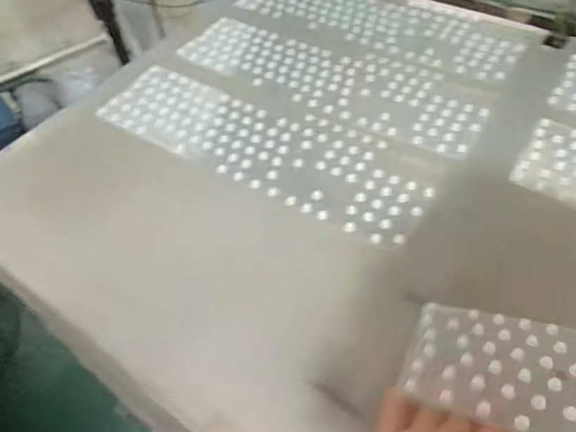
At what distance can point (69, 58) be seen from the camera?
5.578ft

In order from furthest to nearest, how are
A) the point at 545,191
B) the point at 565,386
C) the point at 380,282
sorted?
the point at 545,191 > the point at 380,282 > the point at 565,386

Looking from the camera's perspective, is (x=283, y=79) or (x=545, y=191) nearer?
(x=545, y=191)

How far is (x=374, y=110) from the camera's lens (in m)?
0.574

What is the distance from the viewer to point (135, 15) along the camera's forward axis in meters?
1.588

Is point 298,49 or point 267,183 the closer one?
point 267,183

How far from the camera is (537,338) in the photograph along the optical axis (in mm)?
363

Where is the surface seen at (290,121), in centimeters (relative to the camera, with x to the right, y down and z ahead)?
(0.3, -10.9, 57.4)

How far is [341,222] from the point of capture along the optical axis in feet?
1.575

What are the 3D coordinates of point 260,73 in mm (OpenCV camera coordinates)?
(-34, -182, 633)

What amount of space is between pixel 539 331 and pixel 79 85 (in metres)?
1.534

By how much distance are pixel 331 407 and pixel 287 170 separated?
0.248 metres

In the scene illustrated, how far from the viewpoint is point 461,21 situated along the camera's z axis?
2.170 feet

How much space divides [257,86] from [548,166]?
1.126 feet

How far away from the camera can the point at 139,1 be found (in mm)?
1581

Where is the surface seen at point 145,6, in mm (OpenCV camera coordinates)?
(-458, -675, 1605)

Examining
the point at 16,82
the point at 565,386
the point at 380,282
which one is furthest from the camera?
the point at 16,82

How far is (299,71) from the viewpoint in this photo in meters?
0.633

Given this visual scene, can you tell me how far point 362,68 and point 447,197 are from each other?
231 mm

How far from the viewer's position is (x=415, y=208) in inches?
18.77

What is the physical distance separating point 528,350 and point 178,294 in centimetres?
28.4

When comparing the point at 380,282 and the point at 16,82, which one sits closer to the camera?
the point at 380,282

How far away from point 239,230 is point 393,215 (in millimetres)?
149
